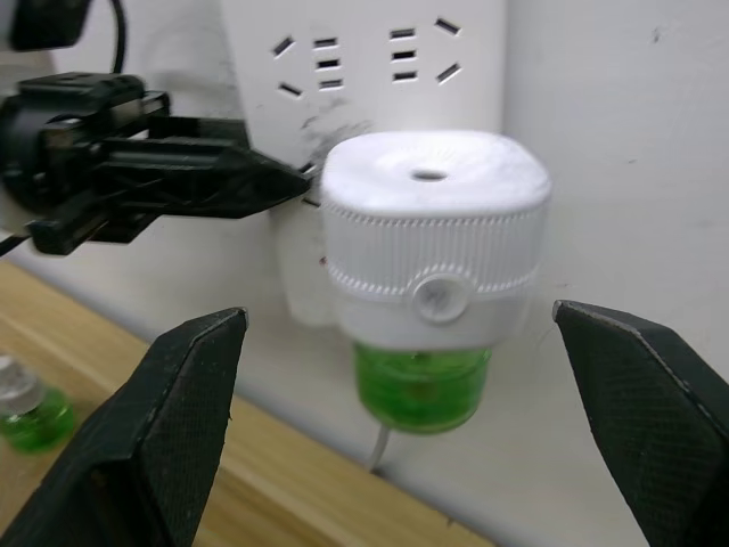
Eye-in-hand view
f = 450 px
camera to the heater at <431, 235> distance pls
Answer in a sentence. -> The heater at <431, 235> sits about 9.9 cm away.
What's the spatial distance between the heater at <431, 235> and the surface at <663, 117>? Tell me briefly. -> About 11.9 cm apart.
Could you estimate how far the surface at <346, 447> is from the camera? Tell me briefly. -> Roughly 36.2 cm.
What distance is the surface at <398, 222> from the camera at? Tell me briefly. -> 9.8 cm from the camera.
